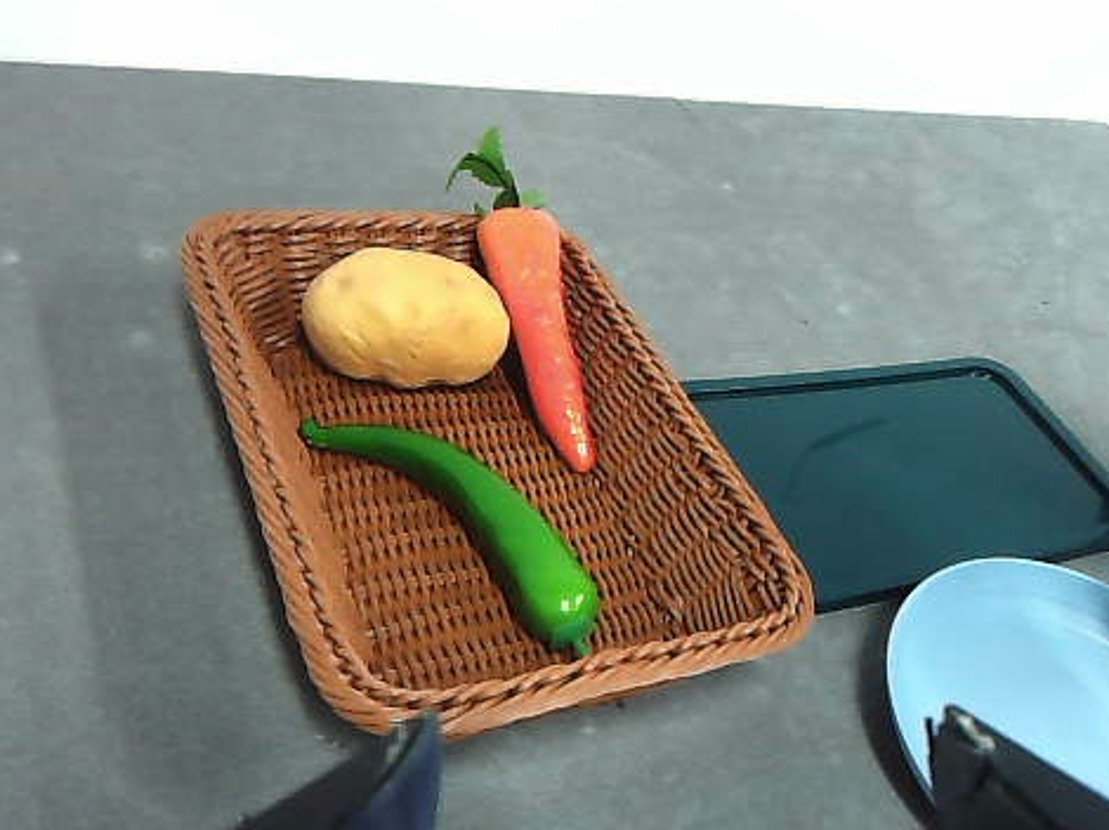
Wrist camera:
estimated width of the yellow oval fruit: 6.1 centimeters
more remote of the dark green tray and the brown wicker basket: The dark green tray
longest side of the yellow oval fruit: 8.9 centimeters
the carrot located at [517, 232] to the brown wicker basket located at [402, 621] dist: 20.8 centimeters
